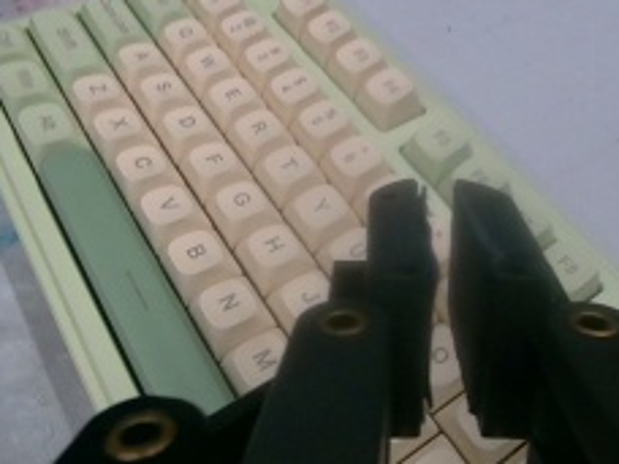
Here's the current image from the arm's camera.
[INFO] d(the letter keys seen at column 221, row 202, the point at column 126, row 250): 2.9cm
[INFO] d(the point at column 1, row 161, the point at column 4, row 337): 5.5cm
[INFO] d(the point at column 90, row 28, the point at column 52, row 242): 9.4cm
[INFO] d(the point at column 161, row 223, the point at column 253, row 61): 7.4cm
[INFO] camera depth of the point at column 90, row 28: 23.0cm
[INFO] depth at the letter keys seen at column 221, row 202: 17.8cm
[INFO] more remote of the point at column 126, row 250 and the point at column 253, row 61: the point at column 253, row 61
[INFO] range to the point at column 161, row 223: 17.4cm
